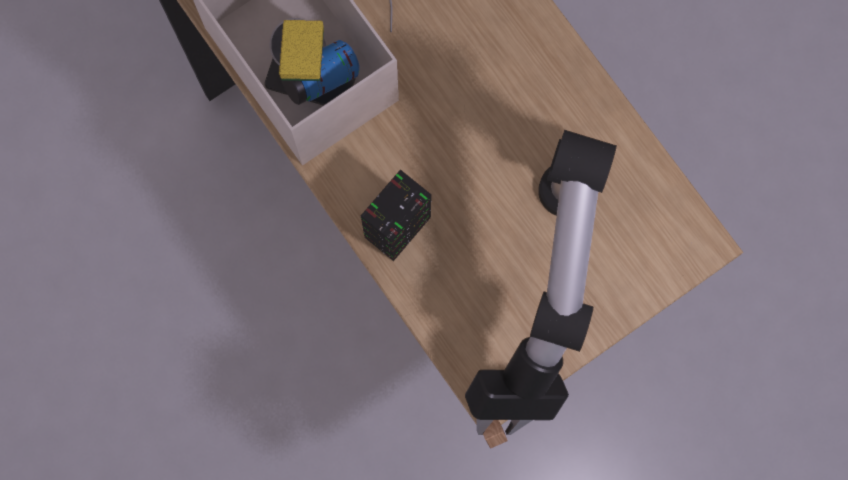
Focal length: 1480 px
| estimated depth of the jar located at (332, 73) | 7.9 ft |
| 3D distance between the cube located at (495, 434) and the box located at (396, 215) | 1.2 ft |
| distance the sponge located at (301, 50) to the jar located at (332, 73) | 0.2 ft |
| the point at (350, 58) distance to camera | 7.9 ft |
